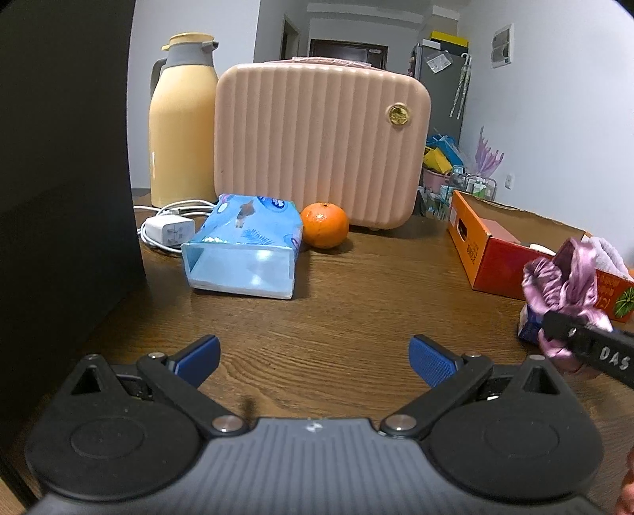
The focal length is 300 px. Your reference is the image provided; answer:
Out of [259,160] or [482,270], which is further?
[259,160]

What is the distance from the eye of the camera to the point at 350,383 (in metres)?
0.20

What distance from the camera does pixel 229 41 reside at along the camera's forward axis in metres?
1.99

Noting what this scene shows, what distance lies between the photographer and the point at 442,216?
2160 mm

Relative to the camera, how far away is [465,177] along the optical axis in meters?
1.77

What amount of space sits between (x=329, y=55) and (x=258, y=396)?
4841 millimetres

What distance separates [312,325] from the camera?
0.25 m

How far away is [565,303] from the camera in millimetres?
168

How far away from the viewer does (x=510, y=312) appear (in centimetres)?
28.2

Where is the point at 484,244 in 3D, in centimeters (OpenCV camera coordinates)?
(19.1, -2.3, 29.6)

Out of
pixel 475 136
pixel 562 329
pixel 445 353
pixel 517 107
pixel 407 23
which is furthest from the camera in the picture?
pixel 407 23

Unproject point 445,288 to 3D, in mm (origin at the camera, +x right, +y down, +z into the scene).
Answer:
(150, 28, 319)

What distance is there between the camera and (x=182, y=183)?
44.2cm

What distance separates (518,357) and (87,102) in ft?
1.38

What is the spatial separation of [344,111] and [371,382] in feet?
1.06

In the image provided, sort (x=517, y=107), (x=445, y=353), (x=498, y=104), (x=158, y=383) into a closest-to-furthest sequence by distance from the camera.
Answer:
(x=158, y=383) → (x=445, y=353) → (x=517, y=107) → (x=498, y=104)

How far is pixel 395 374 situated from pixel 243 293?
15.4 centimetres

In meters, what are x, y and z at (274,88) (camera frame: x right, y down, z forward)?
(-0.055, -0.235, 0.343)

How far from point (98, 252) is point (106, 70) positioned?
0.499ft

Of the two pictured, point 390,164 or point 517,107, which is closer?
point 390,164

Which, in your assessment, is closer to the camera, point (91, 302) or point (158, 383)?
point (158, 383)

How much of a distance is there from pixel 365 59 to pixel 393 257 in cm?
457.7

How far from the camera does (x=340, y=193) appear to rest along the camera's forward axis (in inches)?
15.97
